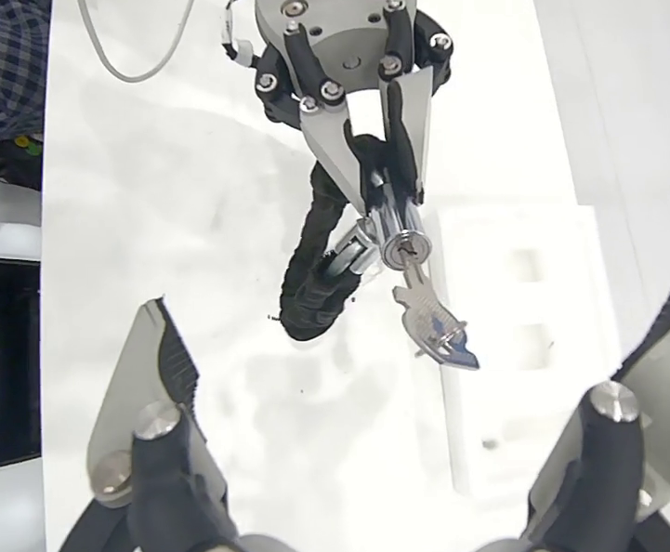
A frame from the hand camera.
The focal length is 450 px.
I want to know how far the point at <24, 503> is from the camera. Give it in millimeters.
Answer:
Roughly 650 mm
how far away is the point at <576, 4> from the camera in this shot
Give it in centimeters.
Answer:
Roughly 136.5 cm
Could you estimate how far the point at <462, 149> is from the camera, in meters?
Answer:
Roughly 0.529 m
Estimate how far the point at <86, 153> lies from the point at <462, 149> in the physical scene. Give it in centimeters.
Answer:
Roughly 40.6 cm
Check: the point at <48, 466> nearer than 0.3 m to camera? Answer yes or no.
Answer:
No
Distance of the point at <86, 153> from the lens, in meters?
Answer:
Roughly 0.473 m
